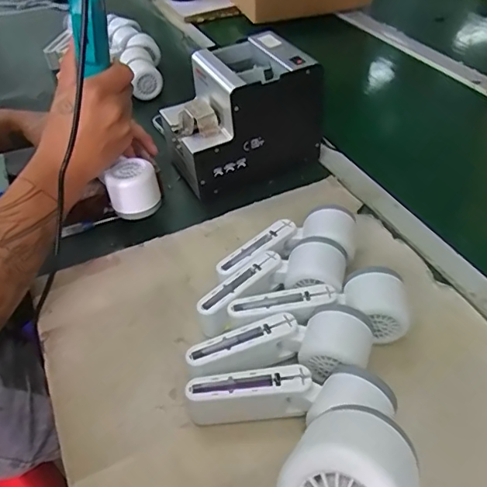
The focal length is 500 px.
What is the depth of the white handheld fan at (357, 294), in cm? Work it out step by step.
Edges: (227, 307), (409, 307)
Actual size: about 17.3 cm
Size in the image = 409 - 227 = 182 px
Depth = focal length * actual size / size in the image = 500 * 17.3 / 182 = 47.5 cm
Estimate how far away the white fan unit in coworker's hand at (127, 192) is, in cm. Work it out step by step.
Edges: (131, 157), (131, 220)
Actual size: about 7.5 cm
Size in the image = 220 - 157 = 63 px
Depth = focal length * actual size / size in the image = 500 * 7.5 / 63 = 59.5 cm
